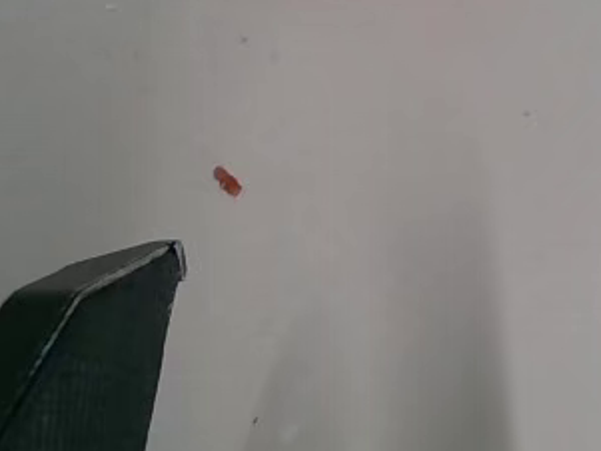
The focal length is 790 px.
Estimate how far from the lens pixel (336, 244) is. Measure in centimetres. About 15.5 centimetres.
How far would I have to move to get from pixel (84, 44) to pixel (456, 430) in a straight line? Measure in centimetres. About 10.5 centimetres.
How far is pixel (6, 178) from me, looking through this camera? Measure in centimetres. About 14.7 centimetres.
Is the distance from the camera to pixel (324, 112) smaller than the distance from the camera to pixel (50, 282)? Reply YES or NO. NO.
